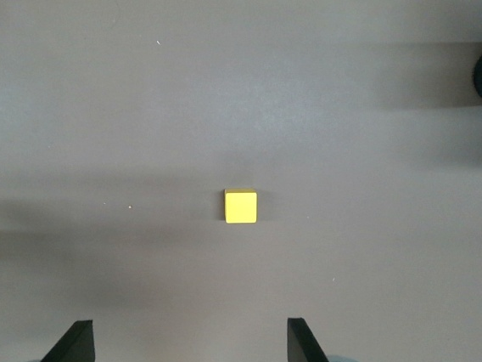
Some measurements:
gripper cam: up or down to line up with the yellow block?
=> Move up in the image.
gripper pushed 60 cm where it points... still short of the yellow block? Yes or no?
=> No.
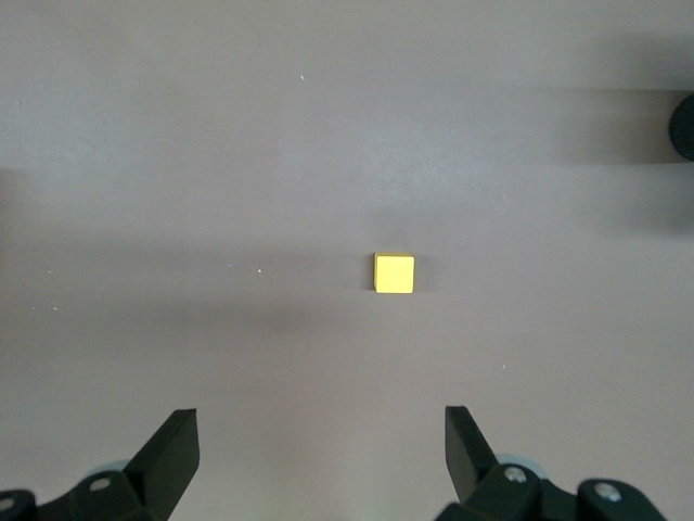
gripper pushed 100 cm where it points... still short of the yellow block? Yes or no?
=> No.
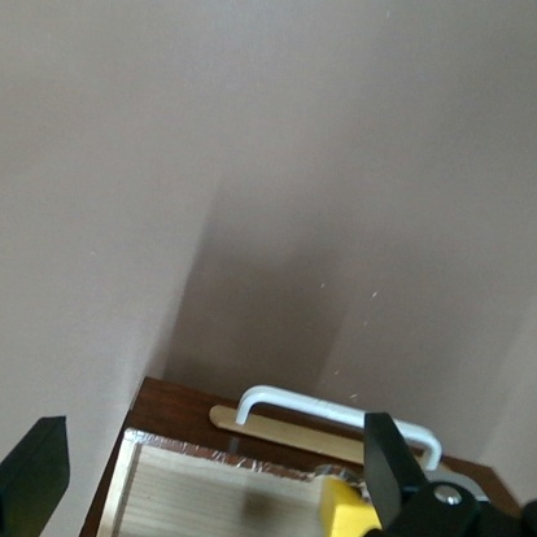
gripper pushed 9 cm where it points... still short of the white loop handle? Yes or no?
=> Yes.
